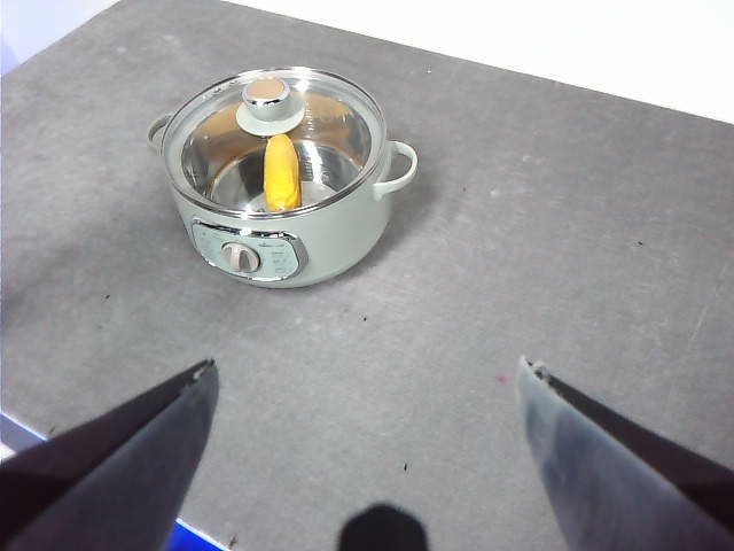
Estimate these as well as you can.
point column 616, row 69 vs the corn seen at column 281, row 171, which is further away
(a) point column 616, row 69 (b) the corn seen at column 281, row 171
a
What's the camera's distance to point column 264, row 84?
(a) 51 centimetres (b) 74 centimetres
a
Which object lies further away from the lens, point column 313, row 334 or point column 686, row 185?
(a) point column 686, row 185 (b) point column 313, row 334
a
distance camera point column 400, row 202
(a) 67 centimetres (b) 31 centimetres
a
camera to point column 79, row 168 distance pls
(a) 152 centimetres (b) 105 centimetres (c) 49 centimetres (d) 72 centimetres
d
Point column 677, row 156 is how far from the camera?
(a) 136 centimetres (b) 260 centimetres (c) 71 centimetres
c
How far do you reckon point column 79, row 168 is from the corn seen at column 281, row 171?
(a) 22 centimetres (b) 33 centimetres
b
